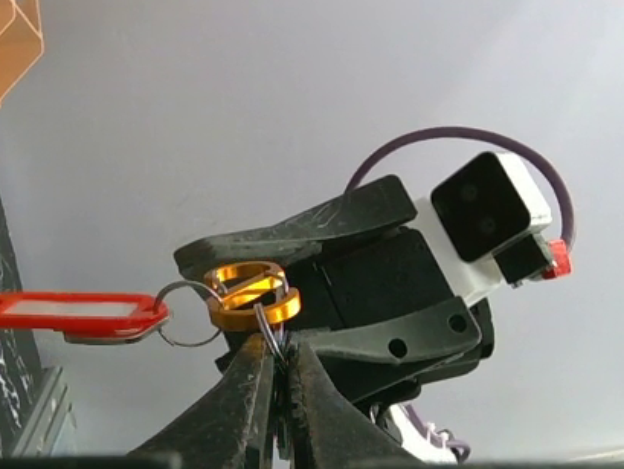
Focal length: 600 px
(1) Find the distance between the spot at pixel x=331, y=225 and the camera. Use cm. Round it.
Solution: 25 cm
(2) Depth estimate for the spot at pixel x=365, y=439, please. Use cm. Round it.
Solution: 8 cm
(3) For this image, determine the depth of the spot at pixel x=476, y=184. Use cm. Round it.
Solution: 29 cm
